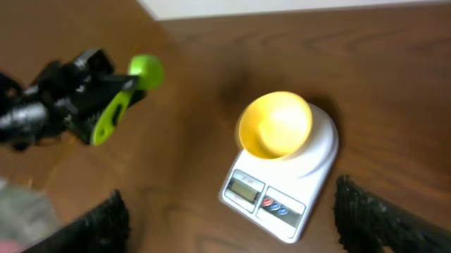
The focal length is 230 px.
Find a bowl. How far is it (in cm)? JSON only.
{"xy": [277, 126], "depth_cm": 39.8}
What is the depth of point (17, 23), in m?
0.69
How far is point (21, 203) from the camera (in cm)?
80.4
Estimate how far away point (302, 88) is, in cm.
45.5
